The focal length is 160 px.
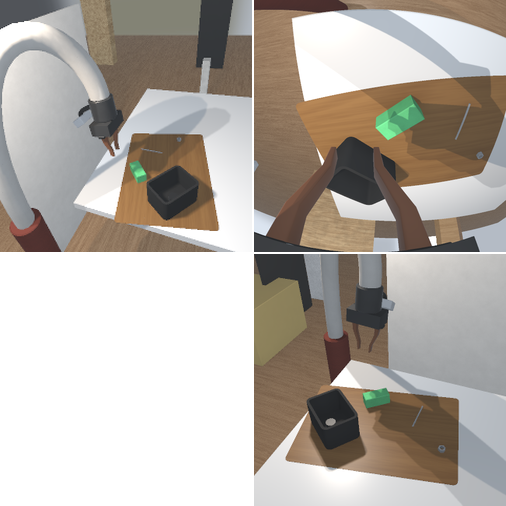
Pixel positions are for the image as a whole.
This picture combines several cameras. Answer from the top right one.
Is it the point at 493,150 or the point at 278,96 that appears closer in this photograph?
the point at 493,150

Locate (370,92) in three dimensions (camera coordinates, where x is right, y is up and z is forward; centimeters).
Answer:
(-1.4, 5.3, 24.1)

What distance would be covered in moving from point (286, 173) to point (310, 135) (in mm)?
1939

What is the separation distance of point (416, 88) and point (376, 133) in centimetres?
11.2

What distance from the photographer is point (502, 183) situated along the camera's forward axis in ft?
1.397

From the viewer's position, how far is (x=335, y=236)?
1.062 meters

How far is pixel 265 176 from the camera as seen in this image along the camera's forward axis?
189.3cm

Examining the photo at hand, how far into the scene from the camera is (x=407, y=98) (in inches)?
9.41

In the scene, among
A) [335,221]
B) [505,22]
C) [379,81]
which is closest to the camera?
[379,81]

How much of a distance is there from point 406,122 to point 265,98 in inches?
53.54

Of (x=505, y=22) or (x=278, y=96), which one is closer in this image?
(x=505, y=22)

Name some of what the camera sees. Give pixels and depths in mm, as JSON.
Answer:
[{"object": "block", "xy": [399, 118], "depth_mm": 230}, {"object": "bin", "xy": [362, 166], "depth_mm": 262}, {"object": "nut", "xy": [479, 155], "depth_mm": 315}]

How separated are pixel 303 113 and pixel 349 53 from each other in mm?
144

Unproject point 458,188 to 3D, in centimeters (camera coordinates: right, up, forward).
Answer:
(25.1, -19.5, 42.0)

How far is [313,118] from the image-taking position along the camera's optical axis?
27.3cm

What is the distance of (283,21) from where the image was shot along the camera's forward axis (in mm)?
728

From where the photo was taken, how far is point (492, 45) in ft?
0.594

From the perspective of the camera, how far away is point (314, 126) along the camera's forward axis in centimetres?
28.4
